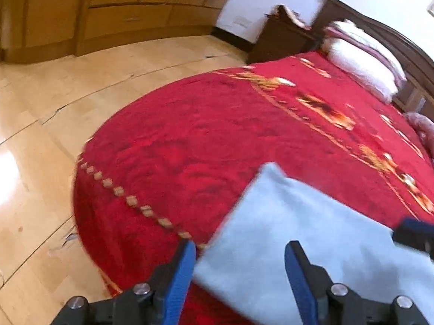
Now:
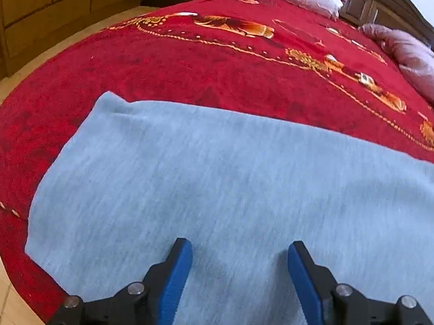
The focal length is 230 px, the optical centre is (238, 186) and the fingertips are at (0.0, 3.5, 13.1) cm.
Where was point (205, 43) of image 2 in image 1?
[312, 127]
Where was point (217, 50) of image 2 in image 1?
[322, 140]
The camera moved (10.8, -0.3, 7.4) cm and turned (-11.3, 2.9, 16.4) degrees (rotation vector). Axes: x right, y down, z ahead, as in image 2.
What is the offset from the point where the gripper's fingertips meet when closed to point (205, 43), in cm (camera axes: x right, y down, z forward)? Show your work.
In image 1: (312, 127)
Lens distortion: too large to triangulate
Depth by eye ≈ 25.7 cm
Right of the camera ≈ -4.3 cm
Down from the camera ≈ -18.9 cm
Offset = (right, down, depth) - fingertips = (-4.3, -18.9, 25.7) - (0.0, 3.5, 13.1) = (-4.3, -22.4, 12.6) cm
Between the fingers? no
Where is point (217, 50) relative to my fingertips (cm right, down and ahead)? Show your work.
In image 1: (322, 140)
Lens distortion: too large to triangulate
Depth by eye ≈ 24.5 cm
Right of the camera ≈ -2.6 cm
Down from the camera ≈ -16.7 cm
Offset = (right, down, depth) - fingertips = (-2.6, -16.7, 24.5) - (0.0, 3.5, 13.1) = (-2.6, -20.2, 11.4) cm
Between the fingers? no
